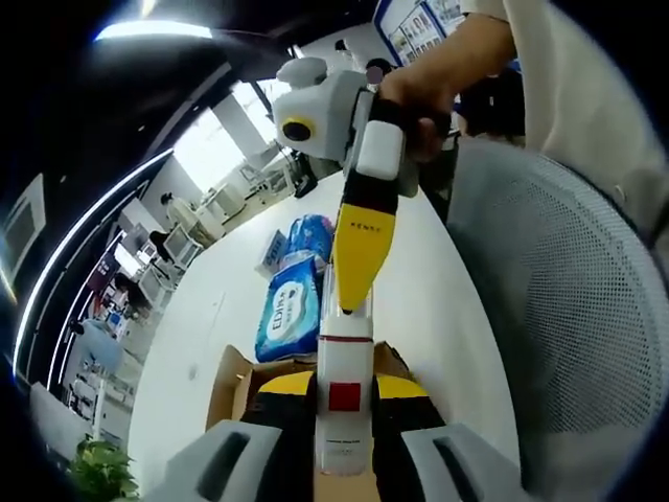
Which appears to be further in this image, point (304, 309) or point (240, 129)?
point (240, 129)

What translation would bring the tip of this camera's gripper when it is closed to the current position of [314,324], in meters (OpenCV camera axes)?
(-0.039, 0.021, 0.166)

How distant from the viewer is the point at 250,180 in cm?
399.1

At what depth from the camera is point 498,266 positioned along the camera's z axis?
22.9 cm

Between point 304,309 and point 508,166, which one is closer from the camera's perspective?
point 508,166

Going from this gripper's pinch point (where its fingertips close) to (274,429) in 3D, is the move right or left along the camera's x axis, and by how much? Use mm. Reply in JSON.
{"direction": "left", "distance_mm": 20}

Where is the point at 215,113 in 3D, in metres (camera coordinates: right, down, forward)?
(-2.604, -3.192, 3.016)

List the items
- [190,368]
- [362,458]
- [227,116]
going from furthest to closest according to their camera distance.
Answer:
[227,116]
[190,368]
[362,458]

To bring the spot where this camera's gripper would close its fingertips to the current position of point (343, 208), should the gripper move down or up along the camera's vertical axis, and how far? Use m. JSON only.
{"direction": "up", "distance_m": 0.079}

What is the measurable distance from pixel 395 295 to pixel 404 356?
0.297ft

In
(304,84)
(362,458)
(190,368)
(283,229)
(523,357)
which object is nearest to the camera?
(362,458)

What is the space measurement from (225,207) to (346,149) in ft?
15.516

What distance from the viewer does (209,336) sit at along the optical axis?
0.464 metres

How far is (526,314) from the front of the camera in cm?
17.3

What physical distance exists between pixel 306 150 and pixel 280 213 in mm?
620

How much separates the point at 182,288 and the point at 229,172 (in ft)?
13.557

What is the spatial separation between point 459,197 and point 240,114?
15.415 ft

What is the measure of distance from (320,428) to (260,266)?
382 millimetres

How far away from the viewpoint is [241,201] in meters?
4.154

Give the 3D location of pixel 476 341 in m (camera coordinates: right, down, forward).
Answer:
(0.147, 0.078, 0.206)

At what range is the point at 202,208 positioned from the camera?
10.644 feet

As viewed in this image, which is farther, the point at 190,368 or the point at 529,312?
the point at 190,368

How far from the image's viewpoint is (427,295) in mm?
278

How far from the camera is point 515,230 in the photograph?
0.187 metres

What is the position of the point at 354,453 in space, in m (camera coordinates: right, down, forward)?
(0.005, 0.086, 0.078)

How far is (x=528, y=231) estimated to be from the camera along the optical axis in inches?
6.54

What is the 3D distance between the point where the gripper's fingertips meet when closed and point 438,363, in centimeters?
14.8
